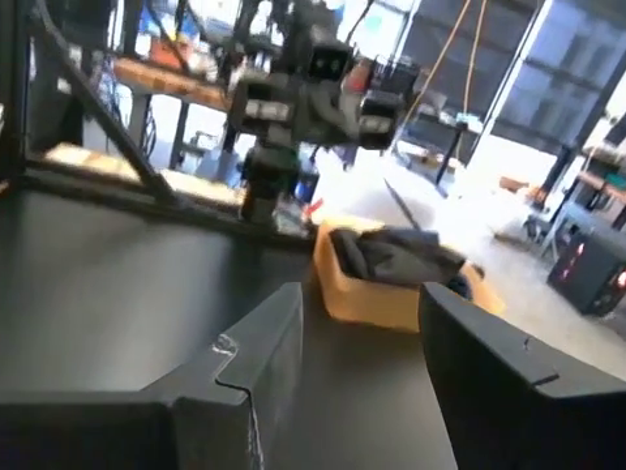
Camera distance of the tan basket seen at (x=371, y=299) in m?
0.5 m
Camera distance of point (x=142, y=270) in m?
0.5 m
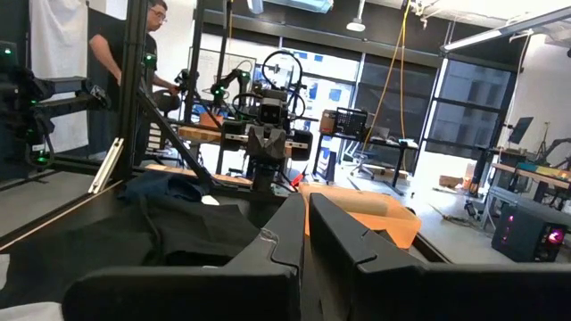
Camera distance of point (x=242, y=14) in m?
4.5 m
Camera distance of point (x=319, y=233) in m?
0.1 m
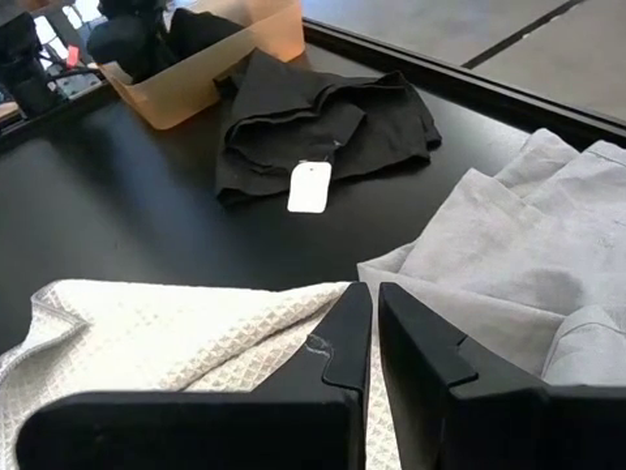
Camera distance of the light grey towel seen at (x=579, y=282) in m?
0.2 m
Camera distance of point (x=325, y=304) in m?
0.3 m
